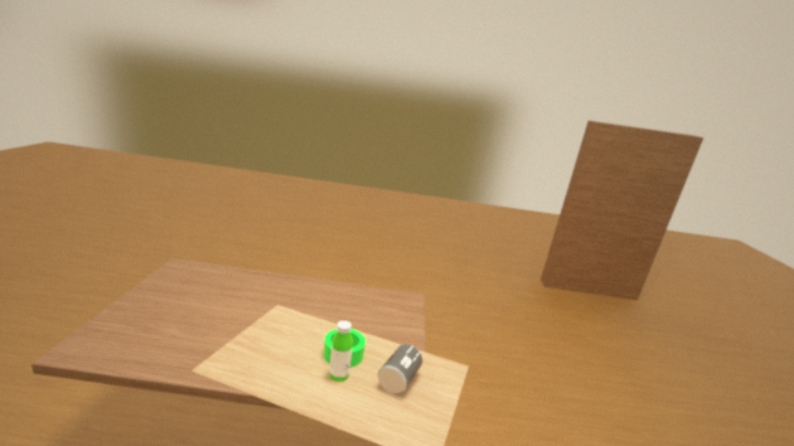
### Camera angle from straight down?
71 degrees

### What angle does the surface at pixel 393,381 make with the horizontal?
90 degrees

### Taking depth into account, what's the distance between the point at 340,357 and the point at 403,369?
14.7 centimetres

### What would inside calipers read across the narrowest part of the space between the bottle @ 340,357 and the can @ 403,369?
7.0 centimetres

